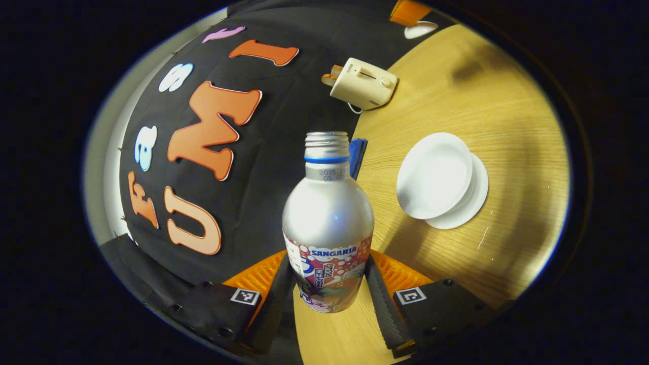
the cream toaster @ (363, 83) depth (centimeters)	32.4
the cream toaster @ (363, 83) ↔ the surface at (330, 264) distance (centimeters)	42.8
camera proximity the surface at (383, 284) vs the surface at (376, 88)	surface at (383, 284)
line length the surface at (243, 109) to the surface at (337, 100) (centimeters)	35.0
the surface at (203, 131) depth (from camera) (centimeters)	43.4
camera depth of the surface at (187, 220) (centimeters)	46.3
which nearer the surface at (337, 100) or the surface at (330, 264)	surface at (330, 264)
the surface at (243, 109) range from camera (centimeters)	46.2
